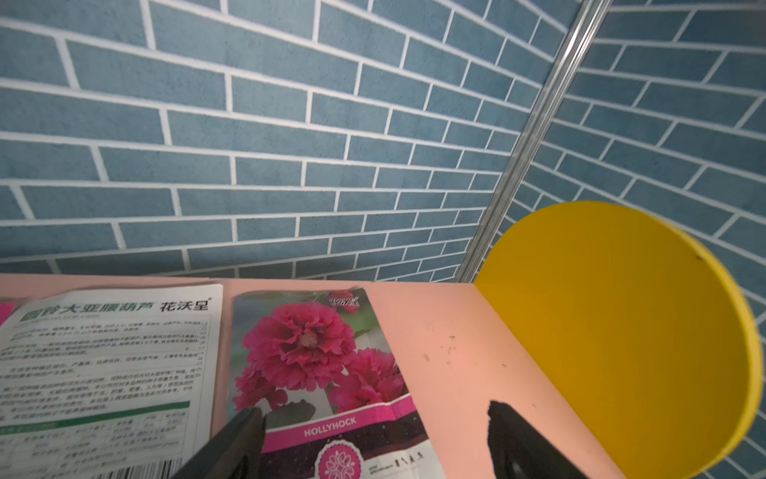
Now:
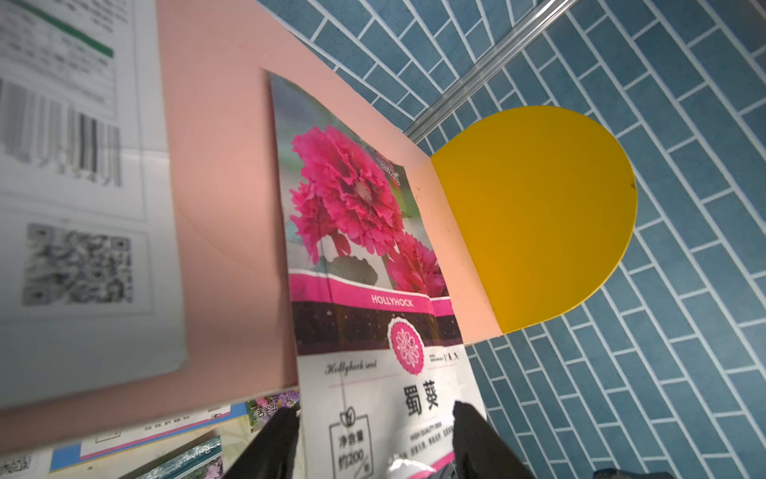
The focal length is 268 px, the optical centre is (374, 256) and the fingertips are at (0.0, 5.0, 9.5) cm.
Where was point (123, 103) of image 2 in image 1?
[188, 436]
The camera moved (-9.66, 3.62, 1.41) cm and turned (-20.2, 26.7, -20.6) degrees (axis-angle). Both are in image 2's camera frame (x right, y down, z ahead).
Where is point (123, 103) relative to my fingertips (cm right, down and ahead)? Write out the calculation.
Match in image 1: (188, 436)
Lens distortion: small
With the camera's turn undone = (188, 436) rotated by (20.2, -26.7, 20.6) degrees = (-123, 259)
Disparity in x = -123 − 123 = -246 px
Pixels from centre = -123 − 374 = -497 px
Depth = (focal length × move right − pixels from centre × move ahead) / disparity = (268 × (-9.66) − (-497) × 1.41) / (-246) = (-2588.88 − (-700.77)) / (-246) = -1888.11 / (-246) = 7.7 cm
Right of the camera ≈ -7.2 cm
Down from the camera ≈ -4.1 cm
From the fingertips = (right, down, depth) − fingertips = (-7.2, -4.1, 7.7) − (0.0, 5.0, 9.5) = (-7.2, -9.1, -1.8) cm
Between the fingers? no
